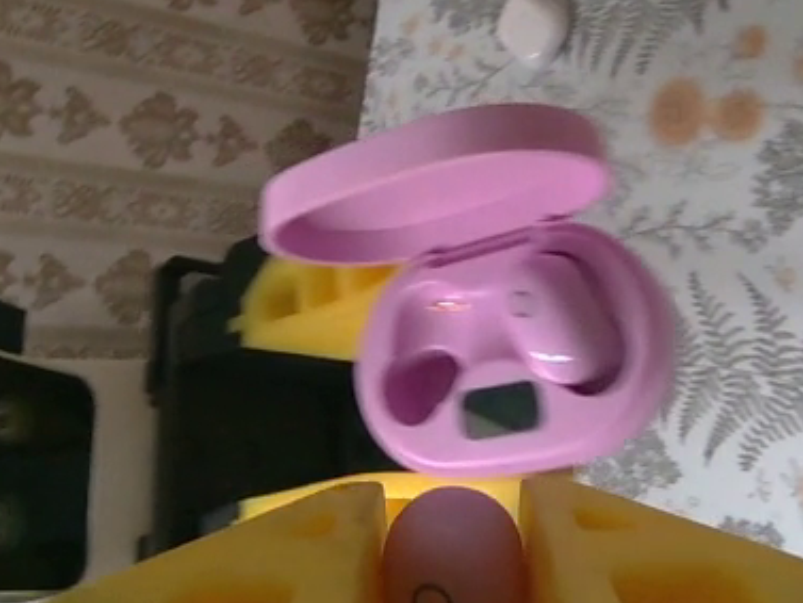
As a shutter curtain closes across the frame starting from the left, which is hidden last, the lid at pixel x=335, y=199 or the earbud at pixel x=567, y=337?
The earbud

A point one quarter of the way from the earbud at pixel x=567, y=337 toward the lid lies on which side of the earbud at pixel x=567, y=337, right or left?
Left

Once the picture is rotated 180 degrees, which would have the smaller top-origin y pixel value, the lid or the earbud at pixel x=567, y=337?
The earbud

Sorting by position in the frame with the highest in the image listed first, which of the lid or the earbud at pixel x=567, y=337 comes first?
The lid

